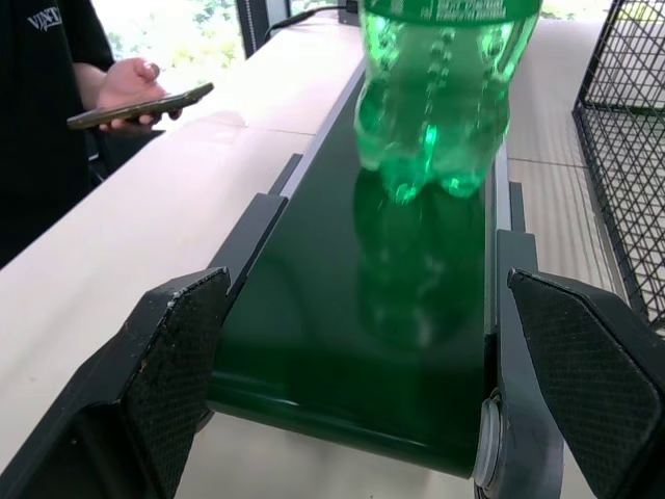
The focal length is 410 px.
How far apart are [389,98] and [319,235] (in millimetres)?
63

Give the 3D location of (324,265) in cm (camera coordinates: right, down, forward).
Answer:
(-0.3, 0.5, 15.4)

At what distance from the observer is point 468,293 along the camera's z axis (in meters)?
0.141

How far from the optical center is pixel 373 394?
0.116 meters

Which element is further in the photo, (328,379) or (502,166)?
(502,166)

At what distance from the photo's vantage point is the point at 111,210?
0.974 feet

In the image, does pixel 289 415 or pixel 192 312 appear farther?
pixel 289 415

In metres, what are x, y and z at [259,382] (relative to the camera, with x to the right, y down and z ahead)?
(-0.021, 0.038, 0.120)

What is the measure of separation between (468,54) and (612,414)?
0.412 ft

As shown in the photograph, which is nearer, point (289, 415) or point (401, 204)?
point (289, 415)

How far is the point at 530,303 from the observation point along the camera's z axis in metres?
0.091

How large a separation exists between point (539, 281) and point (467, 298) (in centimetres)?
5.3

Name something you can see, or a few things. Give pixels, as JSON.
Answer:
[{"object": "phone", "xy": [140, 105]}]

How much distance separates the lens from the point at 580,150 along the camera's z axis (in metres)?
0.345

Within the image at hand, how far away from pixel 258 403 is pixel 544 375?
7.6 centimetres

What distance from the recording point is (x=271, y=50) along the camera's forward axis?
0.524 meters

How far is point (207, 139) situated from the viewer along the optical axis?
36.8 centimetres

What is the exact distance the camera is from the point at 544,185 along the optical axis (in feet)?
1.016
